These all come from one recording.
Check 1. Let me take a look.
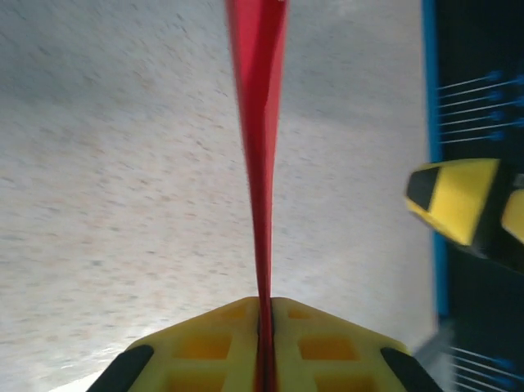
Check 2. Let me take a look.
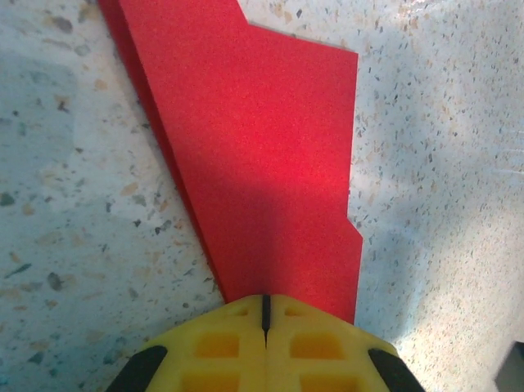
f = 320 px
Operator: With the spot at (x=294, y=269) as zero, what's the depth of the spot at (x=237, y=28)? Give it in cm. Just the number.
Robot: -2.7
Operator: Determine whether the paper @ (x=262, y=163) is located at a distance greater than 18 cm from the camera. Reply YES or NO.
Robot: NO
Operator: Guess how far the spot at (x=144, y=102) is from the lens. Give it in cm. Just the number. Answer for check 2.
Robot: 6.3
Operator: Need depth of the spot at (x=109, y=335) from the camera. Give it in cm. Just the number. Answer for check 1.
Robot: 22.5
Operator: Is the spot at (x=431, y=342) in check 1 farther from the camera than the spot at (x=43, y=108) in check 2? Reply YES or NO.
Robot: YES
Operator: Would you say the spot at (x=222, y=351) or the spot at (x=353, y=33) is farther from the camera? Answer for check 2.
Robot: spot at (x=353, y=33)
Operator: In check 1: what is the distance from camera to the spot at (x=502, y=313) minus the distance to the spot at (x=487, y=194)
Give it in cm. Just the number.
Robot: 38.9
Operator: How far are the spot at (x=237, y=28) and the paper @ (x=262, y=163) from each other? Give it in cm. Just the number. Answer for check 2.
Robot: 3.2
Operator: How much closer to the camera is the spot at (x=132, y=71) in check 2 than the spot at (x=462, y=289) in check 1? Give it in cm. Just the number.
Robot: 57.1
